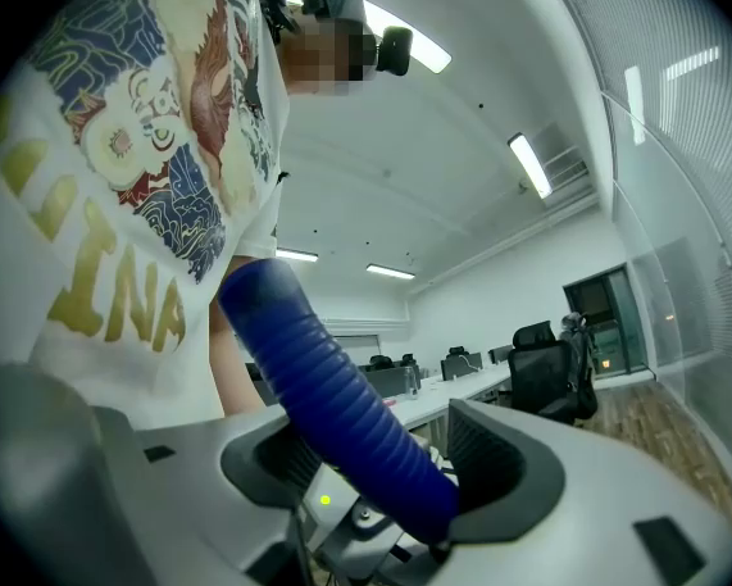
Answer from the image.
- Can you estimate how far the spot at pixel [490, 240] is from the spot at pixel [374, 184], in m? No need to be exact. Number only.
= 2.86
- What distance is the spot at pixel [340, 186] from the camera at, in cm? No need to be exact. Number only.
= 297
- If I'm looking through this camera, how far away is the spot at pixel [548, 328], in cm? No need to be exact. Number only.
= 103
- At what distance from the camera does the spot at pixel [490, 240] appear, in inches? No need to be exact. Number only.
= 150
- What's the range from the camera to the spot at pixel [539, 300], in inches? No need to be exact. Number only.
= 111
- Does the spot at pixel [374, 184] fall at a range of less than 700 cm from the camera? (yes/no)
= Yes
